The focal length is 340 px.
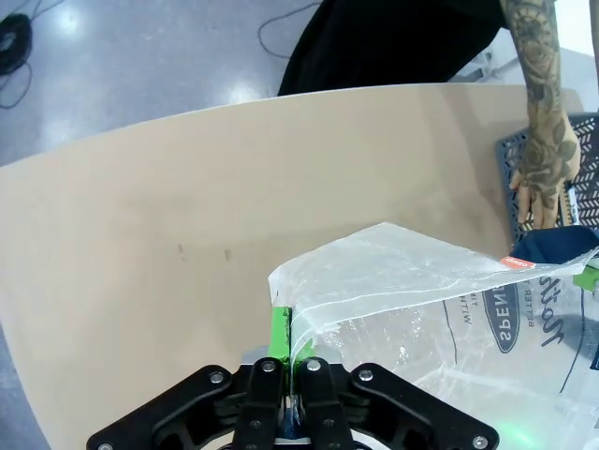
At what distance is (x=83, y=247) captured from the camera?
38.0 cm

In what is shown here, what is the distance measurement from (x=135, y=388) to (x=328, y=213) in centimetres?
35.0

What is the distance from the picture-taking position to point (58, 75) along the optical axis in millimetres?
1240

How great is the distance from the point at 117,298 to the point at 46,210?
15.9 centimetres

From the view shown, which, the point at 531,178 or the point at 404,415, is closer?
the point at 404,415

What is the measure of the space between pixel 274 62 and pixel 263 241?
1241 millimetres

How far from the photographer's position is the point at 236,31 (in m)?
1.380

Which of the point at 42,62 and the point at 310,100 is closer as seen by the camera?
the point at 310,100

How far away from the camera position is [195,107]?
1329 millimetres

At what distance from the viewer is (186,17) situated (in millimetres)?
1347

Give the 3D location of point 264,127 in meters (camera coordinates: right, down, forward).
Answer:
(-0.045, -0.132, 0.425)

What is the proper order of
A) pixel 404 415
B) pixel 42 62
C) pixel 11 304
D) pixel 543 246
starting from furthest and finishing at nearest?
pixel 42 62
pixel 11 304
pixel 543 246
pixel 404 415

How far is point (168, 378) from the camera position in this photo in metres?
0.392

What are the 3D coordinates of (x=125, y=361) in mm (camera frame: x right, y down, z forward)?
(-227, 172, 384)

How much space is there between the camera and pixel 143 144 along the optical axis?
1.304ft

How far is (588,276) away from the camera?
0.666ft

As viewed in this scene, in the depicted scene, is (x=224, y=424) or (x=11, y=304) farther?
(x=11, y=304)

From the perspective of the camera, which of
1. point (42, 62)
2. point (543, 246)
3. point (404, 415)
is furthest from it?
point (42, 62)

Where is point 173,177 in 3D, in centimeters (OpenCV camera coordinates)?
(-15.7, -6.5, 40.4)

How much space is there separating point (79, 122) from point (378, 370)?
1626mm

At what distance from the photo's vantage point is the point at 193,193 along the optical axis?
408 millimetres

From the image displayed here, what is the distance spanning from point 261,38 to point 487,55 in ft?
3.922

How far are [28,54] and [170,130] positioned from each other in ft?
5.543
